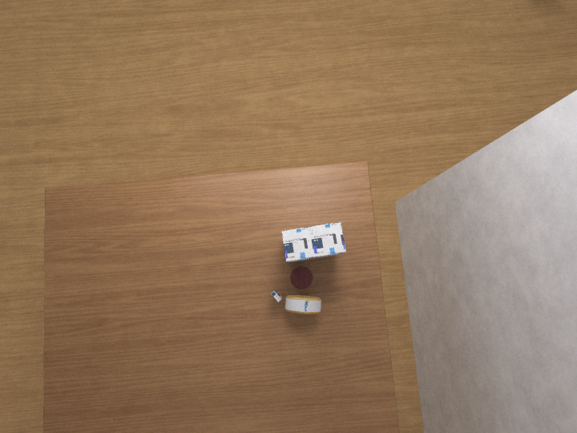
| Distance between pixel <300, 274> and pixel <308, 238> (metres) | 0.15 meters |
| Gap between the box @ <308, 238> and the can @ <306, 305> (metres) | 0.08 meters |
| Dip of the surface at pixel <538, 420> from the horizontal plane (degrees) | 90° |
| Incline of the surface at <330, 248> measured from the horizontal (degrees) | 0° |
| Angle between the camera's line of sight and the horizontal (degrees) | 82° |
